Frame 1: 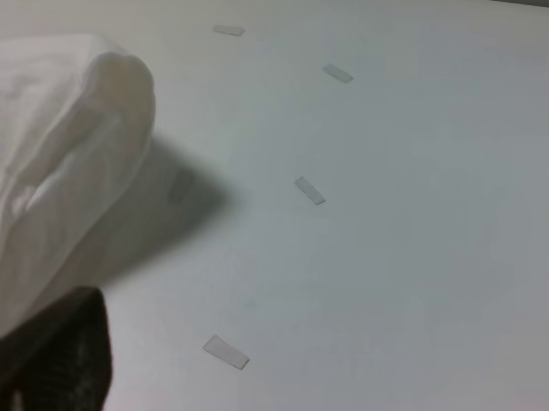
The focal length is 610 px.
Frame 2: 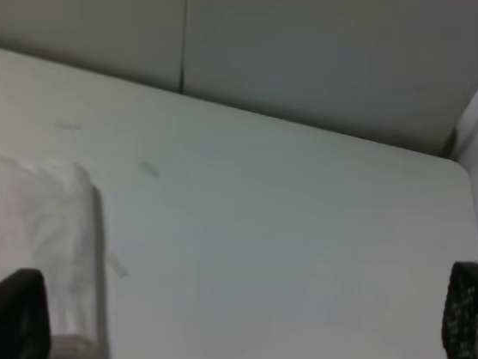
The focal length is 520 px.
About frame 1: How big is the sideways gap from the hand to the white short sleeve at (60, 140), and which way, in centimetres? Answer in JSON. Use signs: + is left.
{"left_cm": 16.2}
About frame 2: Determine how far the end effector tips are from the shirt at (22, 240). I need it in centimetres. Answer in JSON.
{"value_cm": 44.4}
